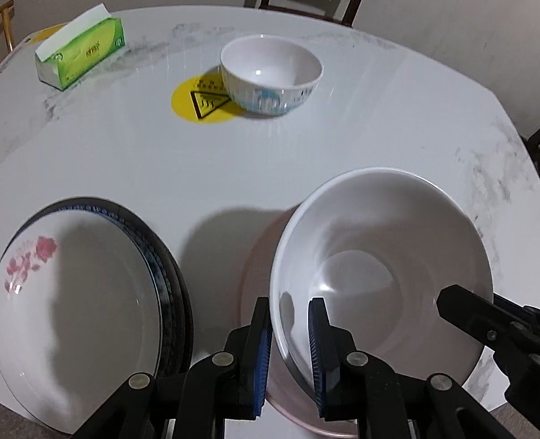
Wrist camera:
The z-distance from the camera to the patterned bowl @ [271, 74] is 32.6 cm.
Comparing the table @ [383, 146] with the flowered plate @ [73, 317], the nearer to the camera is the flowered plate.
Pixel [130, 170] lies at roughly 25.2 cm from the camera.
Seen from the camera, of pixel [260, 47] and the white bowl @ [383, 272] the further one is pixel [260, 47].
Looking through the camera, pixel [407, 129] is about 34.7 cm away.
